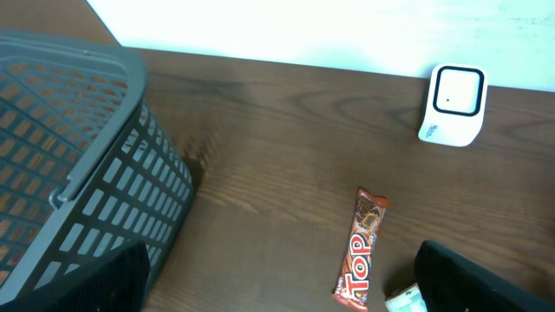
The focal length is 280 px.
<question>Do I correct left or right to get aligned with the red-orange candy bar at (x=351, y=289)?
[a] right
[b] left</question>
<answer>a</answer>
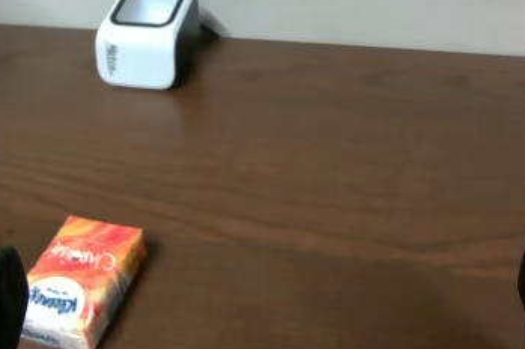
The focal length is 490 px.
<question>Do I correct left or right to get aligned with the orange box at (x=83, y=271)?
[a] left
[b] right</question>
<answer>a</answer>
